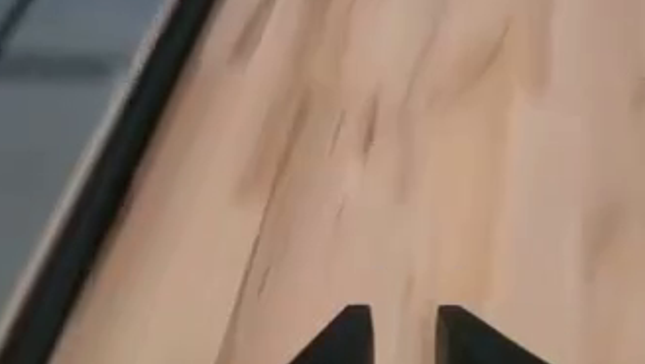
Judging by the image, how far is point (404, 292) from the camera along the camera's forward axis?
321 mm

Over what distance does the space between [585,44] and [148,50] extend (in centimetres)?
29.5

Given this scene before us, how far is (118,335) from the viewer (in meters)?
0.344

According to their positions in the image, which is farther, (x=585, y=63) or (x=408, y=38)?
(x=408, y=38)

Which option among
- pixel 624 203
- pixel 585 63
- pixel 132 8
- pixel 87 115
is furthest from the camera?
pixel 132 8

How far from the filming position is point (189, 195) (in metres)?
0.392

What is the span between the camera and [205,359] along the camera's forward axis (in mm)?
324

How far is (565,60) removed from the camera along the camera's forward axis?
15.32 inches

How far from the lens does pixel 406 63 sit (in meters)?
0.418

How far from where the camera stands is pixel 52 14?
84.42 inches

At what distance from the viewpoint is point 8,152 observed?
1791 mm

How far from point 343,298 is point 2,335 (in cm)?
18.5

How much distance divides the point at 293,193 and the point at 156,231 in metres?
0.085

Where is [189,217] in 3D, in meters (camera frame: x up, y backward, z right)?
(-0.022, -0.382, -0.079)

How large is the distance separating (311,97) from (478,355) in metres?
0.346

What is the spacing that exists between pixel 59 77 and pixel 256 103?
169.4 cm

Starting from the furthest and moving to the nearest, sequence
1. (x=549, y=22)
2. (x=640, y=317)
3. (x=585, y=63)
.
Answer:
1. (x=549, y=22)
2. (x=585, y=63)
3. (x=640, y=317)

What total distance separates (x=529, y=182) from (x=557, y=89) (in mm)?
70

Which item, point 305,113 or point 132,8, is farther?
point 132,8

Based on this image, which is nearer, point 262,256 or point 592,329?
point 592,329

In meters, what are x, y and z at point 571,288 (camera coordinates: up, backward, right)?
(-0.052, -0.302, 0.121)

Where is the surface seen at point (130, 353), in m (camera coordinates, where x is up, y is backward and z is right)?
(-0.091, -0.336, -0.101)

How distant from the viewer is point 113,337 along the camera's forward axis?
344 mm
